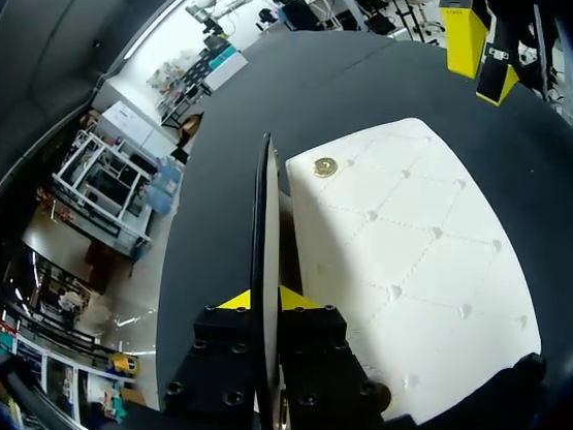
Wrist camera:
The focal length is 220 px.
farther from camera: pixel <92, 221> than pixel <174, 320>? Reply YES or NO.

YES

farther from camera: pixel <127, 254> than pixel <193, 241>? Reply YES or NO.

YES

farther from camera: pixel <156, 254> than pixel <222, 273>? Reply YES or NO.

YES

